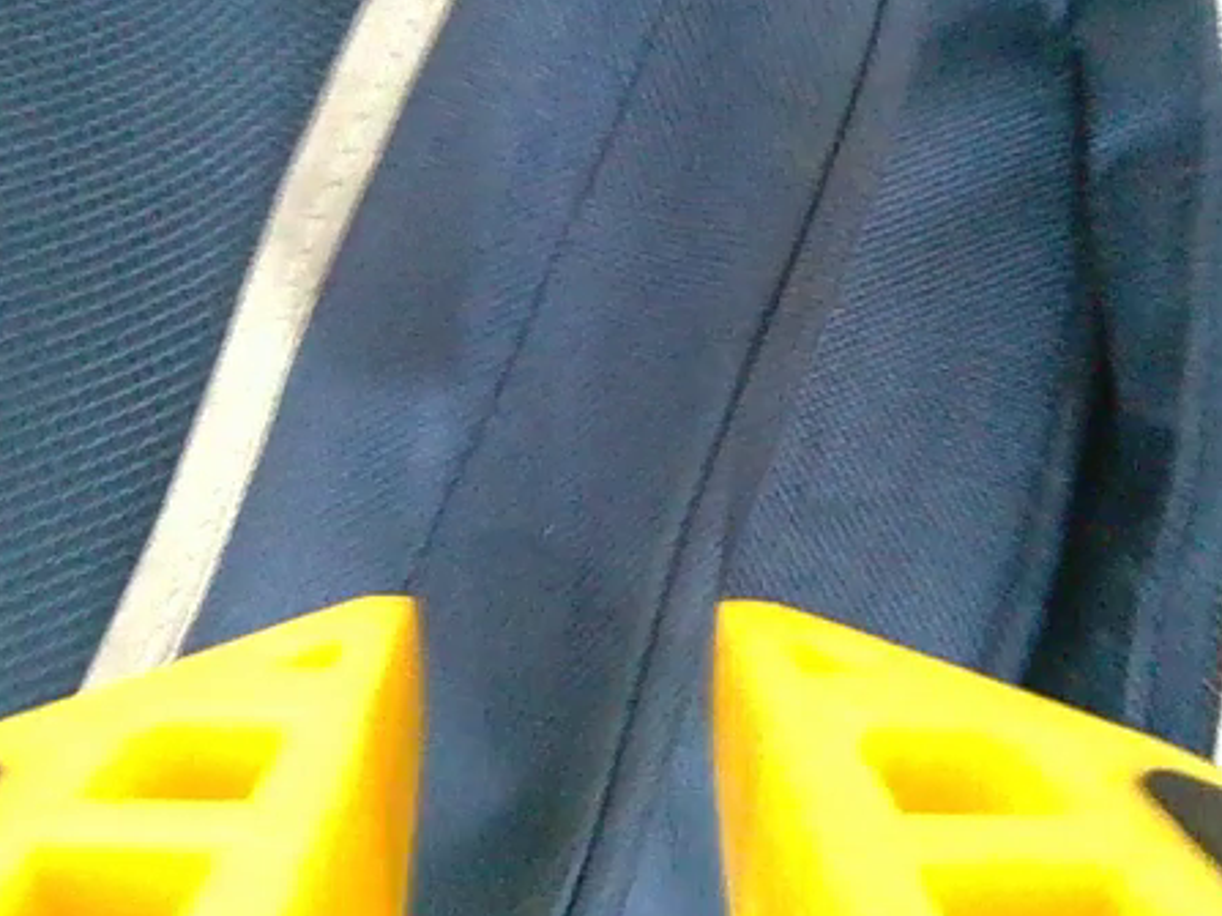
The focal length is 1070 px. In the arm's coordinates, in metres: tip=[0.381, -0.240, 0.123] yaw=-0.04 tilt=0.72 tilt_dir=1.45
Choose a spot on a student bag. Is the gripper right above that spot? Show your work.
Student bag: pixel (589, 220)
Where the gripper would land: (545, 623)
Gap right in the image ~ 0.005 m
Gap up in the image ~ 0.052 m
Image right, in the arm's axes = (cos(yaw), sin(yaw)) = (cos(-0.04), sin(-0.04)) = (0.999, -0.040)
Image up, in the arm's axes = (-sin(yaw), cos(yaw)) = (0.040, 0.999)
Move = gap right * image right + gap up * image up = 0.005 * (0.999, -0.040) + 0.052 * (0.040, 0.999) = (0.007, 0.052) m
New position = tip + move = (0.381, -0.240) + (0.007, 0.052) = (0.388, -0.188) m
Length of the move = sqrt(0.007**2 + 0.052**2) = 0.052 m
Lined up (within 0.02 m)? 0.052 >= 0.02, so no
